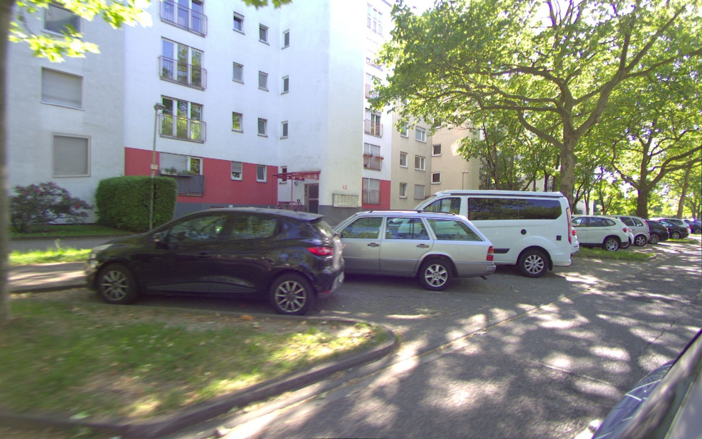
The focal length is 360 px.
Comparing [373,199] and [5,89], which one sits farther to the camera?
[373,199]

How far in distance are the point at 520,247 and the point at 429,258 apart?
3.09 metres

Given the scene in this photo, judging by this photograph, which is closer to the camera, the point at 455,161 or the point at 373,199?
the point at 373,199

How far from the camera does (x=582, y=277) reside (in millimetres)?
8933

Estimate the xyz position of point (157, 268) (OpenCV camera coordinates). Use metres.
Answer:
(-2.65, 0.72, 5.09)

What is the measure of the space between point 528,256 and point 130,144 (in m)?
17.3

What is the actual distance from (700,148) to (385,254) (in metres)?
26.0

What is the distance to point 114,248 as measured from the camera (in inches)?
206

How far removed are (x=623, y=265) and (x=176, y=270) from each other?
12.7 metres

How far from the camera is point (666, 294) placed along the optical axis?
7.17 meters

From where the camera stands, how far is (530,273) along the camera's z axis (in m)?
8.79

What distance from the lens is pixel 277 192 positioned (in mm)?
20113

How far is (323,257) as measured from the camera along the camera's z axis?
4989 mm

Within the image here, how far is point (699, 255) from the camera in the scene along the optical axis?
49.6ft

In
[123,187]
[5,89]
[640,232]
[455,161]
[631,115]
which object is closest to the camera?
[5,89]

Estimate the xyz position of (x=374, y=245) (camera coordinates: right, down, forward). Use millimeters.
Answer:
(561, 569, 7073)

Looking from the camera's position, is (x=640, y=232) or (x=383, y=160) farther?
(x=383, y=160)

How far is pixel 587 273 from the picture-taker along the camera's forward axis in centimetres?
962

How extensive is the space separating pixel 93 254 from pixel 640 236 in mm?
24314

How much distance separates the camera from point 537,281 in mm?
8231

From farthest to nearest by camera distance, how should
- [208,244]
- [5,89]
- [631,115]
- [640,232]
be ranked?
[631,115] > [640,232] > [208,244] > [5,89]

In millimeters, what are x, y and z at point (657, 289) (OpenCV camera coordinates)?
(6658, 1535, 7751)

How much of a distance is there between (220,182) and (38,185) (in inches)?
339
